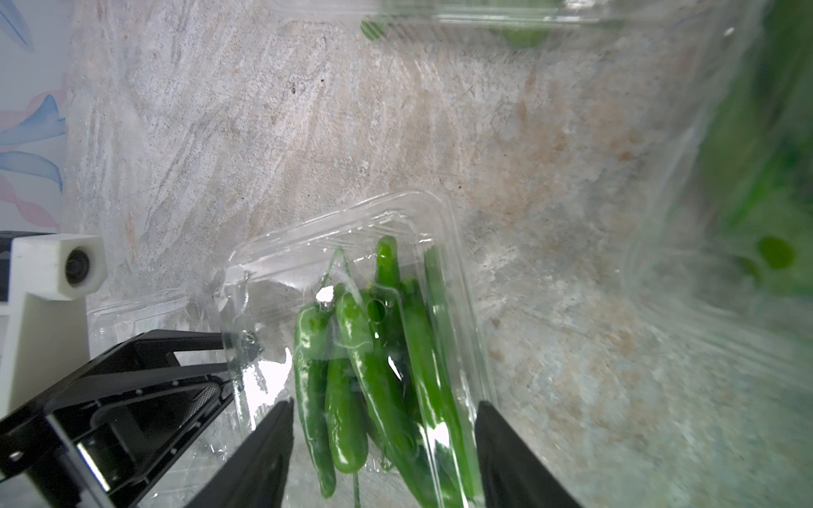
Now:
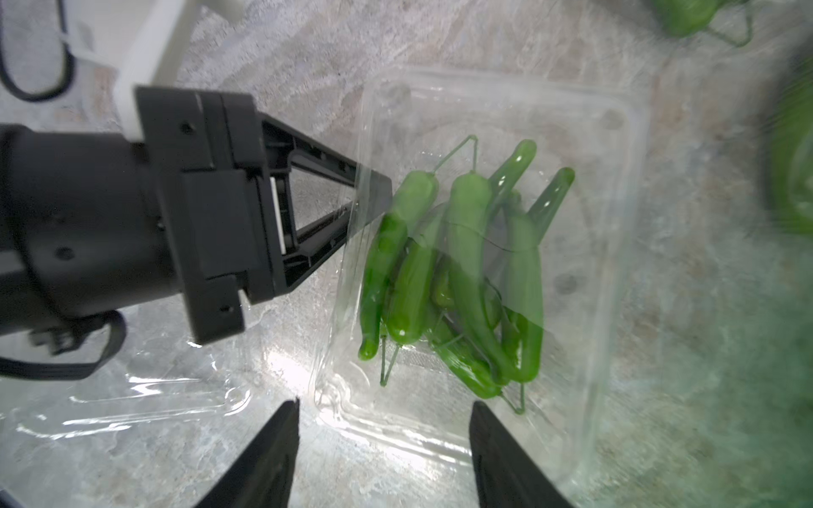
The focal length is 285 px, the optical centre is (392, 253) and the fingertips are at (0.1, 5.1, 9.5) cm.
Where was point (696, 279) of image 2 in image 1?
[627, 357]
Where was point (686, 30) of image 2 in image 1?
[530, 38]
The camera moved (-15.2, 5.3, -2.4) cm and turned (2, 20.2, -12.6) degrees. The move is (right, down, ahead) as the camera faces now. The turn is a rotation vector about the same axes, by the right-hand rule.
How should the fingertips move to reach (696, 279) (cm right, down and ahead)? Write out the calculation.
Match in image 1: (627, 357)
Lens distortion: small
With the camera's turn undone = (627, 357) rotated by (-2, -20.2, 12.6) degrees = (472, 380)
Disparity in x = 472 - 696 = -224 px
Pixels from centre = 472 - 392 = 80 px
Depth = (focal length · move right - pixels from centre · move ahead) / disparity = (285 · (-15.2) - 80 · (-2.4)) / (-224) = (-4332 - (-192)) / (-224) = -4140 / (-224) = 18.5 cm
Right of the camera ≈ 19.8 cm
Down from the camera ≈ 1.5 cm
From the fingertips = (right, down, depth) - fingertips = (19.8, 1.5, 18.5) - (0.1, 5.1, 9.5) = (19.7, -3.6, 9.0) cm
Between the fingers? no
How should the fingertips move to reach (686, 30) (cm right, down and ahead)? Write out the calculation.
Match in image 1: (530, 38)
Lens distortion: small
With the camera's turn undone = (530, 38) rotated by (-2, -20.2, 12.6) degrees = (454, 97)
Disparity in x = 454 - 686 = -232 px
Pixels from centre = 454 - 392 = 62 px
Depth = (focal length · move right - pixels from centre · move ahead) / disparity = (285 · (-15.2) - 62 · (-2.4)) / (-232) = (-4332 - (-148.8)) / (-232) = -4183.2 / (-232) = 18.0 cm
Right of the camera ≈ 18.6 cm
Down from the camera ≈ -13.2 cm
From the fingertips = (right, down, depth) - fingertips = (18.6, -13.2, 18.0) - (0.1, 5.1, 9.5) = (18.5, -18.3, 8.5) cm
Between the fingers? no
